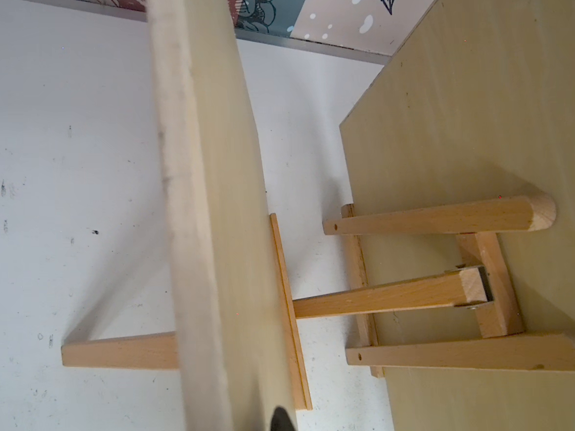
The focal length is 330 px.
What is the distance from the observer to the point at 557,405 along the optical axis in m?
0.206

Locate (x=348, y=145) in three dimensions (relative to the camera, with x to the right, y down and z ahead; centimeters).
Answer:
(6.7, -7.7, 40.9)

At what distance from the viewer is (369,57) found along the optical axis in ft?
1.914

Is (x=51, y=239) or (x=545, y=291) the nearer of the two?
(x=545, y=291)

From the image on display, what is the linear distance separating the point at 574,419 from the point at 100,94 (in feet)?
1.550

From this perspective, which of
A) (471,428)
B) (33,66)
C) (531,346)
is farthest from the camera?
(33,66)

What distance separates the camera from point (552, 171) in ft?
0.662

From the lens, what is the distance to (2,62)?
0.328 metres

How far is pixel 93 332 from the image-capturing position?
297 mm

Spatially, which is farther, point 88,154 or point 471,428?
point 88,154

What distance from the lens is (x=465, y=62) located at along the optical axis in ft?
0.820

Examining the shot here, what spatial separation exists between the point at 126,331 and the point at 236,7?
1.388ft

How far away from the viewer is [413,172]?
12.04 inches

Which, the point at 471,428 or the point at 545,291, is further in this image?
the point at 471,428

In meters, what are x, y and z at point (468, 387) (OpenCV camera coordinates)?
(0.134, 0.123, 0.265)

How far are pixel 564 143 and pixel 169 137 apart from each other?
213 mm

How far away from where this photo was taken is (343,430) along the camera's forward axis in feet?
1.296

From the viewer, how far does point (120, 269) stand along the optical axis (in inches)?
12.75

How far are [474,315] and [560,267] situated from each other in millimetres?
61

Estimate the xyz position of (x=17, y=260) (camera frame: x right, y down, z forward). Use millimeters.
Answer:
(-268, 41, 289)

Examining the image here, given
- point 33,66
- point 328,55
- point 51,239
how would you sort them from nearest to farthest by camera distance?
point 51,239 < point 33,66 < point 328,55

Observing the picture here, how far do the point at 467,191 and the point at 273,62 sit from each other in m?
0.331

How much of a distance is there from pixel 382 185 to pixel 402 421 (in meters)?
0.226
